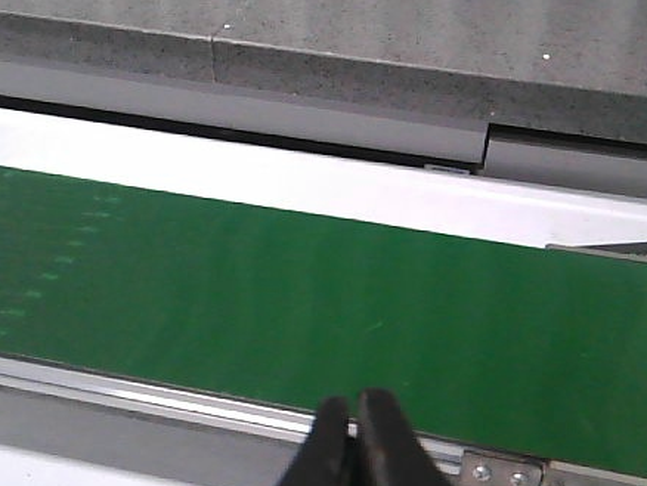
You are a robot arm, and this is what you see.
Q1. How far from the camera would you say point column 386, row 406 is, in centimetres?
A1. 10.7 cm

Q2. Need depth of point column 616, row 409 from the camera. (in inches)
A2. 12.7 in

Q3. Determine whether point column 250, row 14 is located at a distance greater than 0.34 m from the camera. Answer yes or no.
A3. Yes

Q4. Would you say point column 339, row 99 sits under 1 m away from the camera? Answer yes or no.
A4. Yes

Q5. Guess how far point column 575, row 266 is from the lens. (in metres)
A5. 0.403 m

